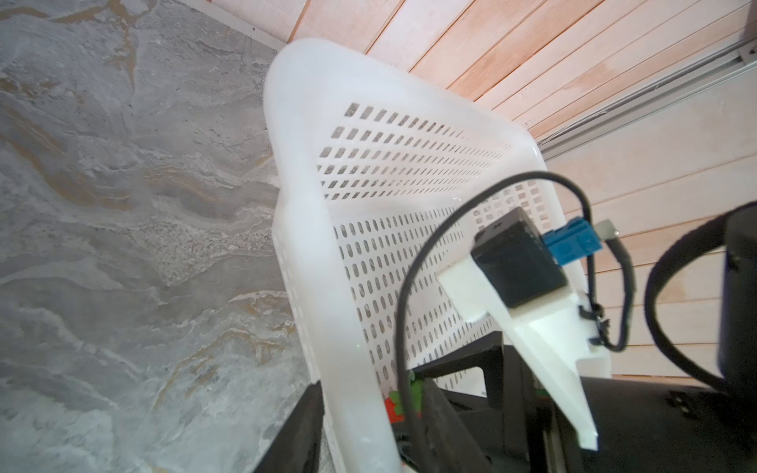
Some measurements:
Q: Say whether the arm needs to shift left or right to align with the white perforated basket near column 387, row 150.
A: Right
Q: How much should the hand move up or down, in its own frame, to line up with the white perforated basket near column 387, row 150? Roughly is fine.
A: Up: 2 in
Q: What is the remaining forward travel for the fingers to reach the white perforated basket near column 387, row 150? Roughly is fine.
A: 5 in
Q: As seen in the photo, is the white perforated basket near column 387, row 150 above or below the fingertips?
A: Above
